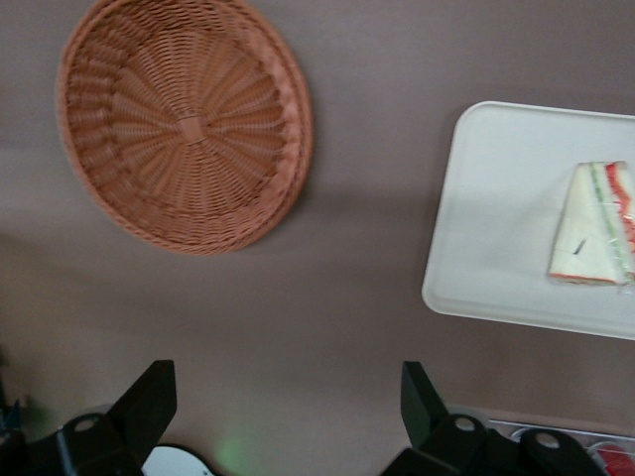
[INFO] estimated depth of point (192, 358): 590 mm
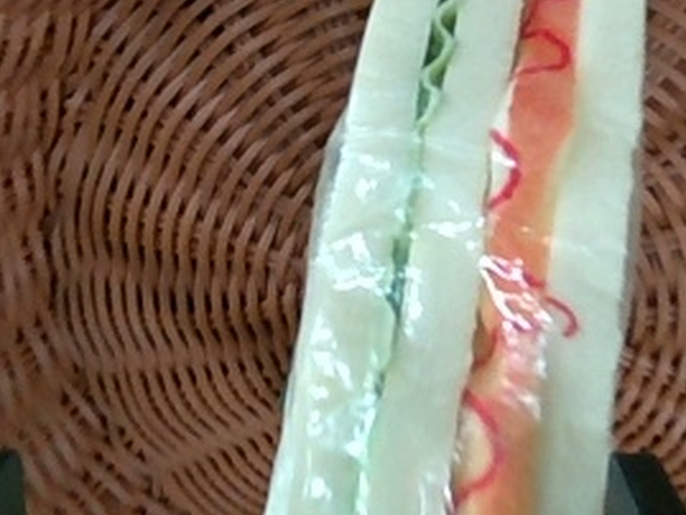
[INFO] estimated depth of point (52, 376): 276 mm
